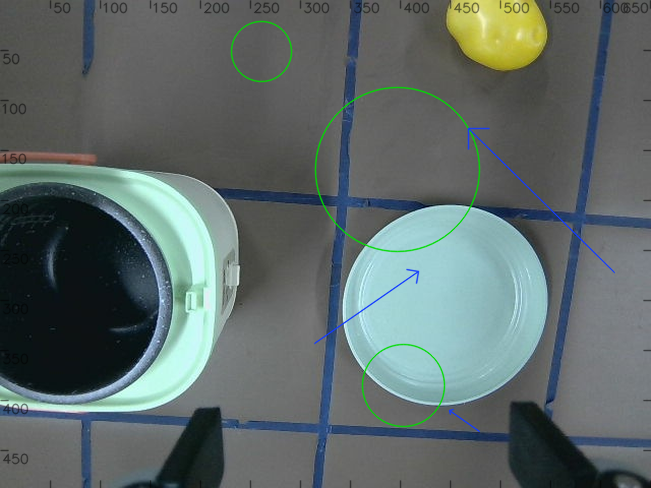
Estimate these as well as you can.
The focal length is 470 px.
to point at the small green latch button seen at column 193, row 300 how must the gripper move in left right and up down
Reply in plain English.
Needs 0.095 m left and 0.012 m up to point at the small green latch button seen at column 193, row 300.
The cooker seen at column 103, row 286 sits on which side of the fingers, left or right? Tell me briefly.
For the cooker seen at column 103, row 286, it's left.
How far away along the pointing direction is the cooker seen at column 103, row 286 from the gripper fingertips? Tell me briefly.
The cooker seen at column 103, row 286 is 0.257 m ahead.
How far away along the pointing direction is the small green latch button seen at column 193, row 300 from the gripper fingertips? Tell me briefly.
0.131 m or so.
